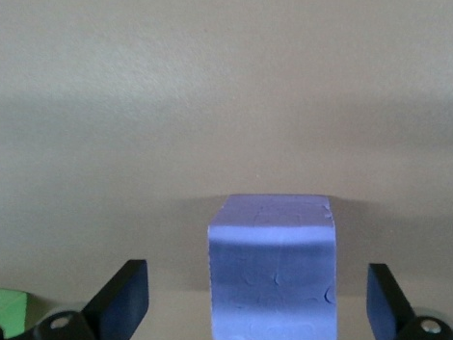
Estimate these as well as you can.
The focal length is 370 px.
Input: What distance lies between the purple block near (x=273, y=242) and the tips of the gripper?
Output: approximately 1.8cm
